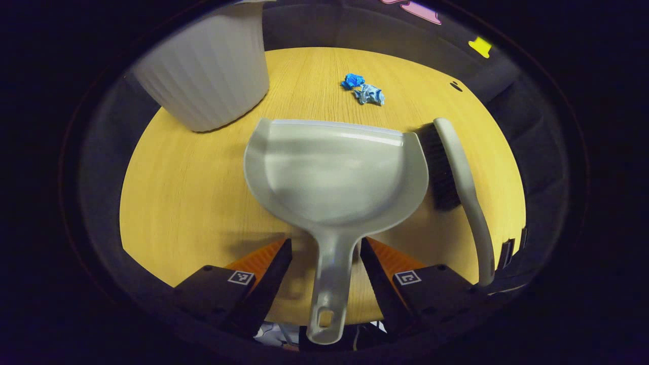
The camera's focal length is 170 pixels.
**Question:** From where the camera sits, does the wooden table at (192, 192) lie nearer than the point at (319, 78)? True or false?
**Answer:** true

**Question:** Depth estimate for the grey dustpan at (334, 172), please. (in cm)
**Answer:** 18.2

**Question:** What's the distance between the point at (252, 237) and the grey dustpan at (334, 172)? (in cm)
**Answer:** 12.6

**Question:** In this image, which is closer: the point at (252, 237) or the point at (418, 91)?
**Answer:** point at (252, 237)

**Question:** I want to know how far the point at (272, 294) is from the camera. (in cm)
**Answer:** 8.7

